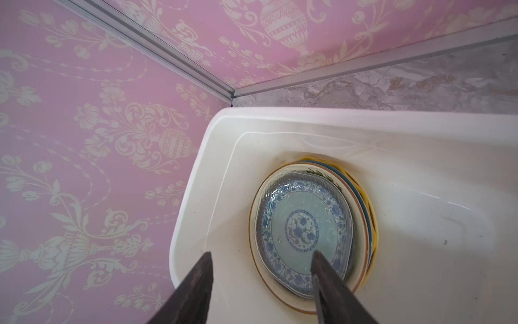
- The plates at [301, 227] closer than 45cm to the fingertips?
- yep
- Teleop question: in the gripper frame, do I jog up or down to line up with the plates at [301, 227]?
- down
